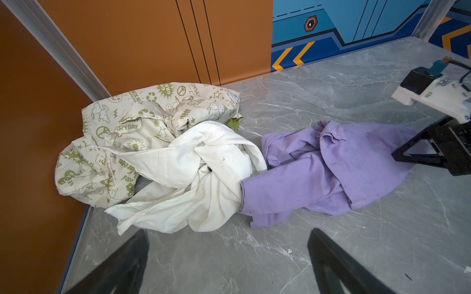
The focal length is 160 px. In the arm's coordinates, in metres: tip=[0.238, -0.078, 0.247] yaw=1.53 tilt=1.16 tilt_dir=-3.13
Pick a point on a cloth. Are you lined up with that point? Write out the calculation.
Cloth: pixel (198, 169)
Going straight down, the gripper lands at: (249, 273)
Offset right in the image ~ -0.080 m
Offset up in the image ~ 0.145 m
Image right, in the arm's axes = (cos(yaw), sin(yaw)) = (cos(1.53), sin(1.53)) = (0.041, 0.999)
Image up, in the arm's axes = (-sin(yaw), cos(yaw)) = (-0.999, 0.041)
Move = offset right * image right + offset up * image up = -0.080 * (0.041, 0.999) + 0.145 * (-0.999, 0.041) = (-0.148, -0.074) m
Target = tip + move = (0.238, -0.078) + (-0.148, -0.074) = (0.090, -0.152) m
Length of the move = sqrt((-0.148)**2 + (-0.074)**2) = 0.165 m
Lined up (within 0.02 m)? 0.165 >= 0.02, so no
